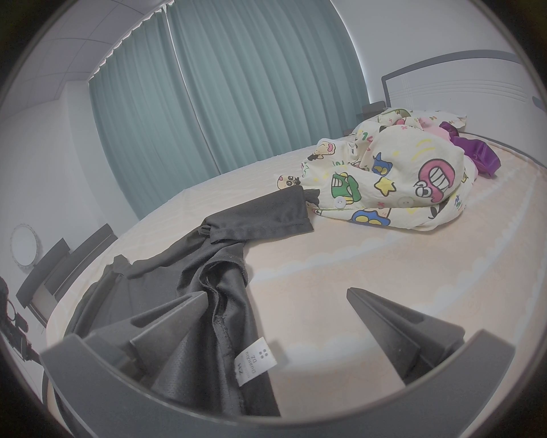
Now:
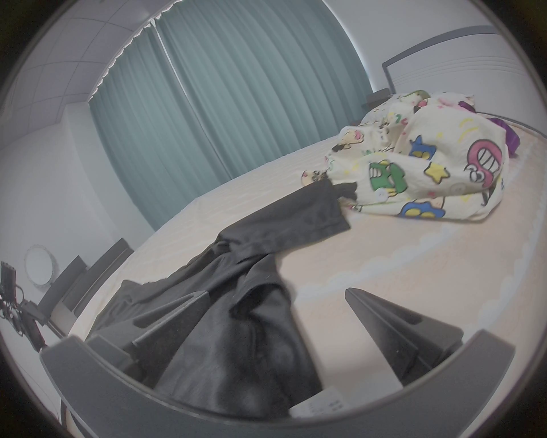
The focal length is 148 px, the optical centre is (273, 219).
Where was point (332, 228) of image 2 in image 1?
[296, 227]
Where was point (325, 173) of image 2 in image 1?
[297, 178]
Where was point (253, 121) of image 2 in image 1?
[248, 119]
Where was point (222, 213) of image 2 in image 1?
[207, 206]
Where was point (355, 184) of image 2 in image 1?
[318, 191]
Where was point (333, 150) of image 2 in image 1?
[309, 158]
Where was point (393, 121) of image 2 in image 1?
[360, 137]
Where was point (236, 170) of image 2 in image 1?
[226, 166]
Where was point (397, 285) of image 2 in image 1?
[333, 276]
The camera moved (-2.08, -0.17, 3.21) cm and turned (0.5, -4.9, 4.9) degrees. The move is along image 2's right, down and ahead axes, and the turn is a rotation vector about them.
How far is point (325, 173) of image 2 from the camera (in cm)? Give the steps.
In image 1: (297, 178)
Lens distortion: small
Corrected for the turn = (297, 178) rotated by (-0.5, 4.9, -4.9) degrees = (306, 176)
Shift in x = 306 - 325 = -19 px
Pixels from centre = 306 - 273 = 33 px
Depth = (focal length · move right - pixels from centre · move ahead) / shift = (148 · (-2.08) - 33 · 3.21) / (-19) = (-307.84 - 105.93) / (-19) = -413.77 / (-19) = 21.8 cm
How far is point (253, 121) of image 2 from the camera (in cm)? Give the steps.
In image 1: (248, 119)
Lens distortion: too large to triangulate
Estimated depth ≈ 122.4 cm
